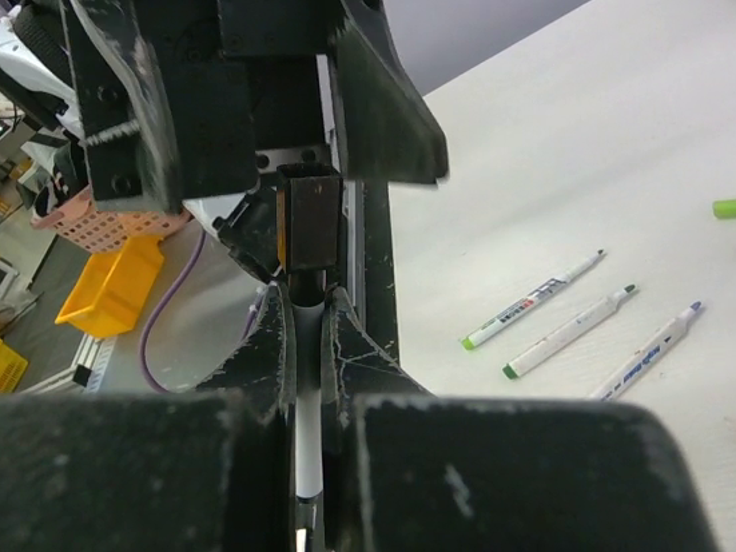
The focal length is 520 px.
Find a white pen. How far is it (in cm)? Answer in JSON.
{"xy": [605, 306], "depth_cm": 37.8}
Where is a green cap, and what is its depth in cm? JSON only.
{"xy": [729, 209], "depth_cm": 36.2}
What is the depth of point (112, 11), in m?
0.15
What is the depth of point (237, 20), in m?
0.19
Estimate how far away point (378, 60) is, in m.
0.16
